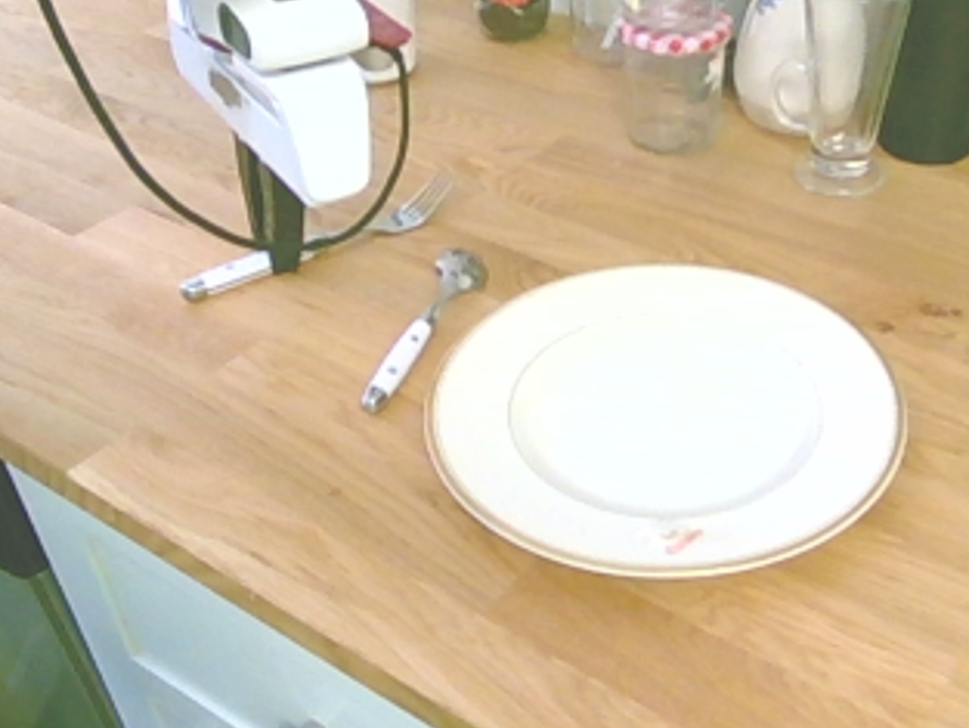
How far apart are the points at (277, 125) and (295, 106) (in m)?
0.038
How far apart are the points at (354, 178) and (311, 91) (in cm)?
5.4
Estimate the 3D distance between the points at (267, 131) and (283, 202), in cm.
7.6
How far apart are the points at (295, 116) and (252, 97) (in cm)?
6.6
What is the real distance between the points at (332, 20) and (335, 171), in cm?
7.9
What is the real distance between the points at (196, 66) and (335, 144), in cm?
15.3
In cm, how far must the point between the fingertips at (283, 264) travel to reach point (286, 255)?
1.7
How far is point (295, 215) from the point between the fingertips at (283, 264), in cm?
4.8
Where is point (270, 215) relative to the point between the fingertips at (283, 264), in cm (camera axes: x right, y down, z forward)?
0.6, -2.6, -4.7
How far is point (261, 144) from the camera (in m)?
0.693
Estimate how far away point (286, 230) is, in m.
0.764
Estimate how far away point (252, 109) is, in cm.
68.7
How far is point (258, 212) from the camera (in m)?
0.763
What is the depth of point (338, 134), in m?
0.650
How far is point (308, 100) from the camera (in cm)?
63.4
